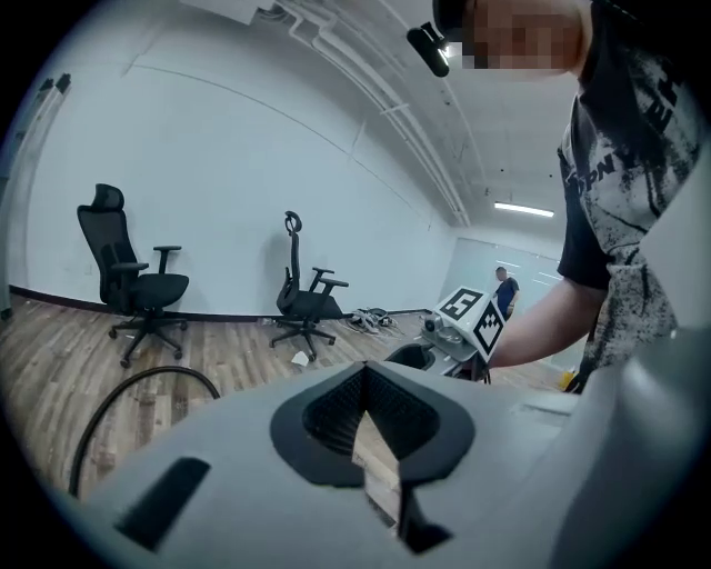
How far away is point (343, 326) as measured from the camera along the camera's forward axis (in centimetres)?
224.5

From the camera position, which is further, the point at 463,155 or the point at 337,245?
the point at 463,155

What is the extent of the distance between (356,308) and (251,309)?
148.0 cm

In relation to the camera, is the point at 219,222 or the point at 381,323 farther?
the point at 381,323

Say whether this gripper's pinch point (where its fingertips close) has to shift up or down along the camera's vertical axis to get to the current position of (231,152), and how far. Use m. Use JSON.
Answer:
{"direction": "up", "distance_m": 1.176}

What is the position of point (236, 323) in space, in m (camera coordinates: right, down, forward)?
(-1.267, 0.438, 1.446)

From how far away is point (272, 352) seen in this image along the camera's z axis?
127.2 centimetres

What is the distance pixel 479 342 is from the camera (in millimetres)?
182

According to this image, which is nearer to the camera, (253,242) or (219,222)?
(219,222)

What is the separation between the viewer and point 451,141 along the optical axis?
7.339ft

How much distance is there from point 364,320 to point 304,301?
1.07m

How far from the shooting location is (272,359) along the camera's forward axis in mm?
1193

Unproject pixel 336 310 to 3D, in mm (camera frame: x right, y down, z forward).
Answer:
(-238, 282, 1559)

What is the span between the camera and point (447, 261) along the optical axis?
441.6cm

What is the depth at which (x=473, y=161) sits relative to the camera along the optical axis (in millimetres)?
2710

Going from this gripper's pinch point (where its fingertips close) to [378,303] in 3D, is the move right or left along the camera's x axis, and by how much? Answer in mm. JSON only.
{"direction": "right", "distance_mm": 287}

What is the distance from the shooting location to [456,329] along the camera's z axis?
0.20 metres

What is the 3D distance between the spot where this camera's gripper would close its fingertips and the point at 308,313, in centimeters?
131.9

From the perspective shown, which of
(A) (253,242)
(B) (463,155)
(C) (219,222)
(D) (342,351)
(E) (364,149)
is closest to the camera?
(C) (219,222)

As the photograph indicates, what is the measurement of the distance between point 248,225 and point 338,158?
127.9 cm

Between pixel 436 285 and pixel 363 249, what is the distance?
285.1 centimetres

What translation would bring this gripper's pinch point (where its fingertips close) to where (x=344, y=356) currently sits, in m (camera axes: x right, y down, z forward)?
(-0.171, 0.697, 1.474)

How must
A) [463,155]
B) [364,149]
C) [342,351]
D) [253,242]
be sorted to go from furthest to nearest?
[463,155]
[364,149]
[342,351]
[253,242]

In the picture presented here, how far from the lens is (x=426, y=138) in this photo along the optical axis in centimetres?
178.7

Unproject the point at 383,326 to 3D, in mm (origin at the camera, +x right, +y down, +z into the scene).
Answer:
(364, 740, 2672)

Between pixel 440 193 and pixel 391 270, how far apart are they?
2.35m

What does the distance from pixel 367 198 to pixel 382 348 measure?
1.98 m
